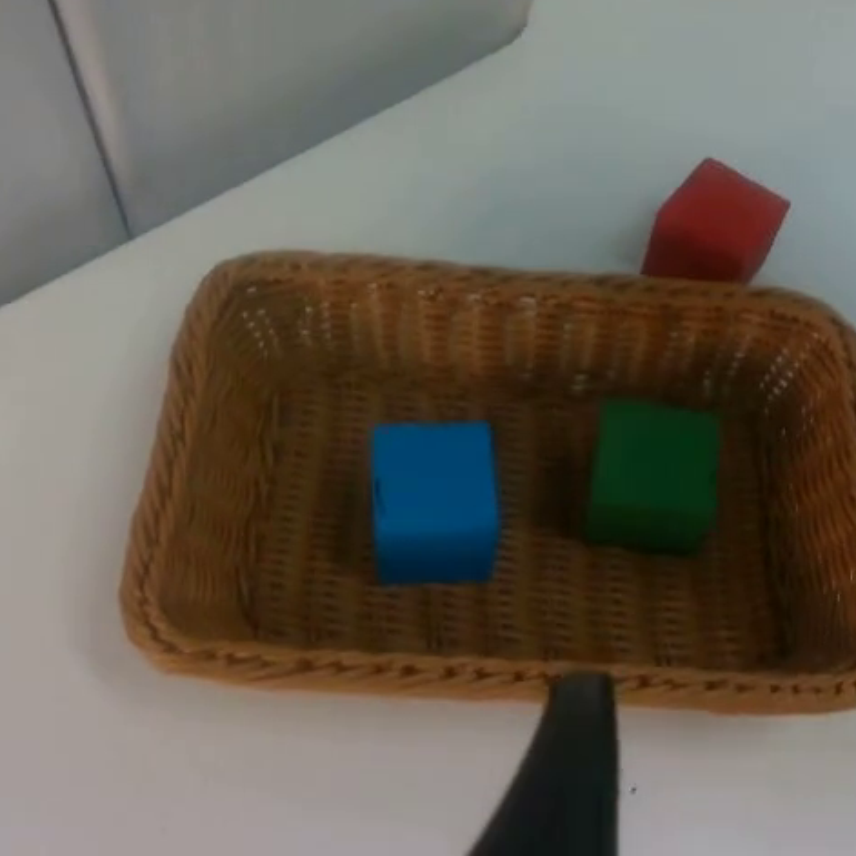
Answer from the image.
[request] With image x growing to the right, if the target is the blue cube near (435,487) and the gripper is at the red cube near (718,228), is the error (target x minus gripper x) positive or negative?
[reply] negative
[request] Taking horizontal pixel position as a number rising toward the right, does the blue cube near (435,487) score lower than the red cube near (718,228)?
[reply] yes
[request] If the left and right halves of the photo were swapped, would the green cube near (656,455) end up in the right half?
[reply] no
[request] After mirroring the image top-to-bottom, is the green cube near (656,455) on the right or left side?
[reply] right
